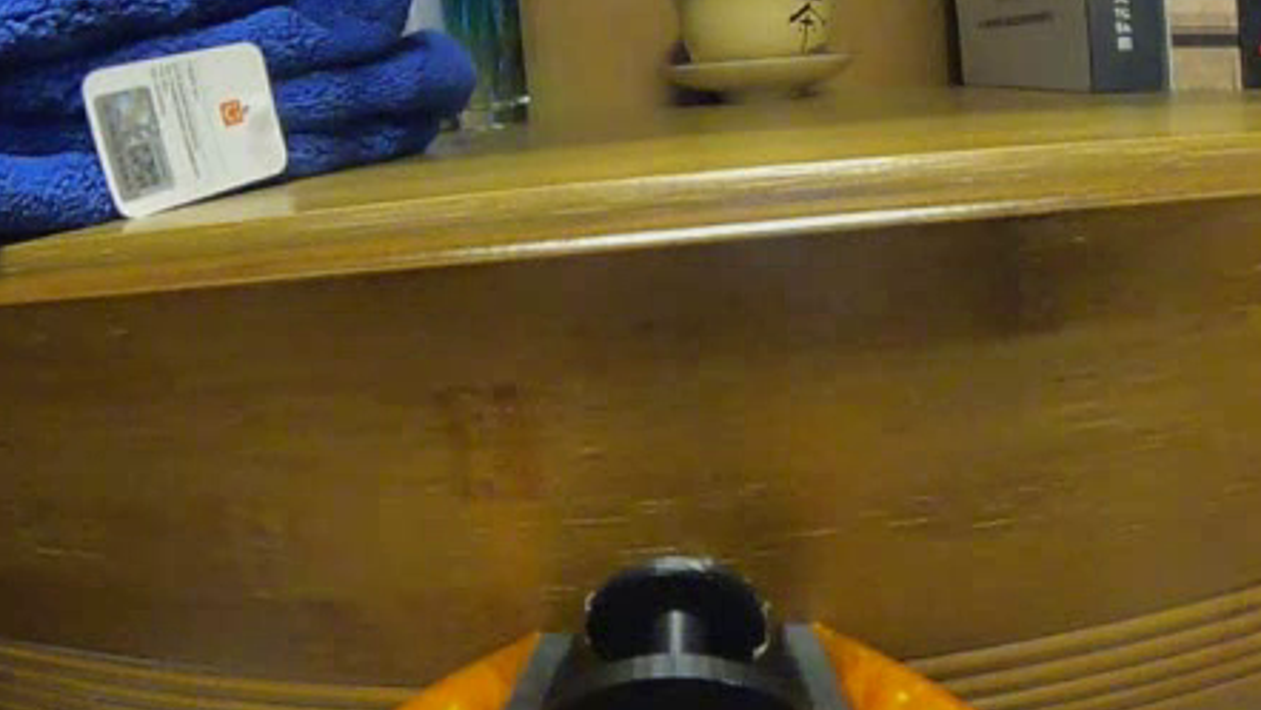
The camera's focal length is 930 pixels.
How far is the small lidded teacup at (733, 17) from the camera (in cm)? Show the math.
Real size: about 7.4 cm
Opposite edges: (674, 17), (834, 17)
Apparent size = 834 - 674 = 160 px
Distance = focal length * real size / apparent size = 930 * 7.4 / 160 = 43.0 cm
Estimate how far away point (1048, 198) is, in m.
0.14
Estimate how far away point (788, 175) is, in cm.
14.7
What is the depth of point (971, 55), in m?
0.45
